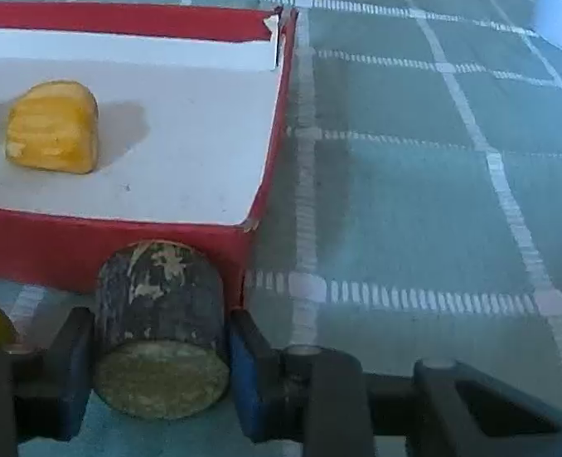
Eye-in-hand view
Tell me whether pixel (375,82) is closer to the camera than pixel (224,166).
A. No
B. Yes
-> A.
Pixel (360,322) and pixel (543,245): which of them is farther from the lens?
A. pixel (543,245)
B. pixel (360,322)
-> A.
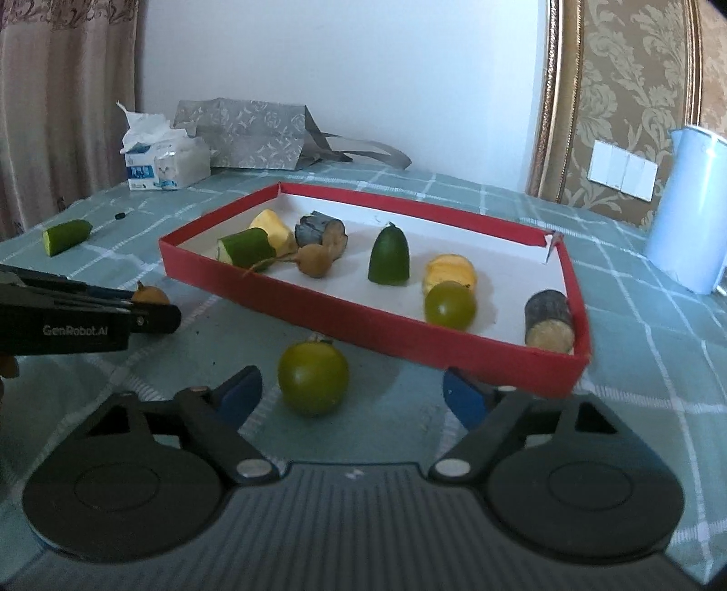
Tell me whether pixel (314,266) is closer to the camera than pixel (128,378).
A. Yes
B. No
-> B.
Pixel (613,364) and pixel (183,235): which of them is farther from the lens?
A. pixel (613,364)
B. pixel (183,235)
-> B.
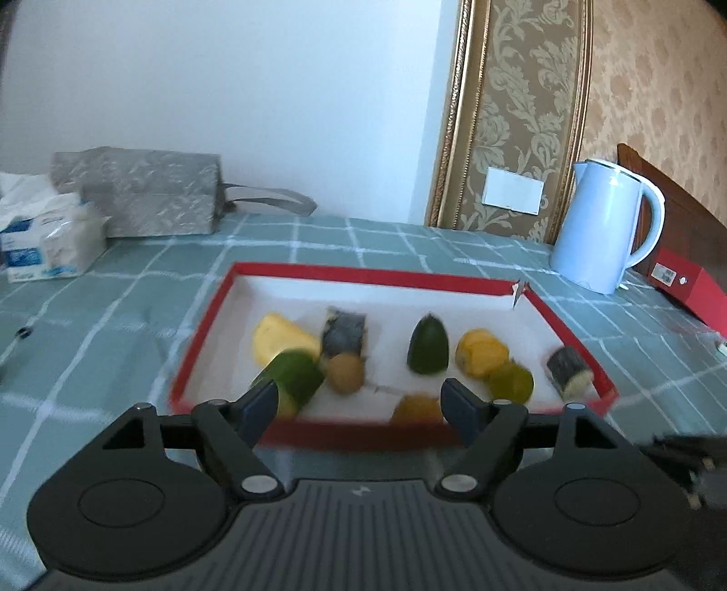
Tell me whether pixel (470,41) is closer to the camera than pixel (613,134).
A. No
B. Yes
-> B.
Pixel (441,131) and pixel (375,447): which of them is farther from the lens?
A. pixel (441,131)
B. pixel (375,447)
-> A.
